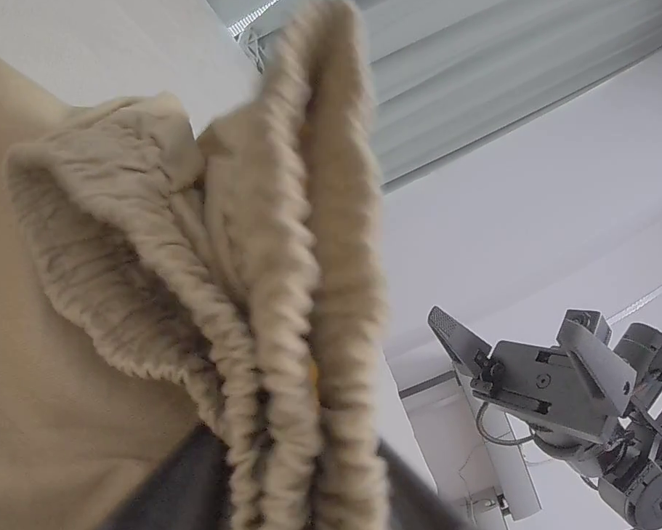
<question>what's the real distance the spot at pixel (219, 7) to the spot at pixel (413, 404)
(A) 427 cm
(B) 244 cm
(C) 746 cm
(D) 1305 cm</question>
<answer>B</answer>
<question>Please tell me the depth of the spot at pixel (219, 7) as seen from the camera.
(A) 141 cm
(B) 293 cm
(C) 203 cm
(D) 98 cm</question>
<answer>D</answer>
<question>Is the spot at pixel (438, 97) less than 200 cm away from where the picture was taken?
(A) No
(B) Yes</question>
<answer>B</answer>
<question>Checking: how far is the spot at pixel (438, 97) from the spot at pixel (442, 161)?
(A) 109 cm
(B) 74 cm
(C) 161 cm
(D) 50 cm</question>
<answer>D</answer>
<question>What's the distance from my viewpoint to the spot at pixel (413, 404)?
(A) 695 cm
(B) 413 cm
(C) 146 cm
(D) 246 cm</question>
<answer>D</answer>
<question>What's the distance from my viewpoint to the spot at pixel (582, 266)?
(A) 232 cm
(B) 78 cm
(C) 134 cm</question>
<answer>A</answer>
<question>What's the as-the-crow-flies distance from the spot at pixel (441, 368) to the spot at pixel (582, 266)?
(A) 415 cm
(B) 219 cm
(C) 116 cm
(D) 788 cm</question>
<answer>C</answer>
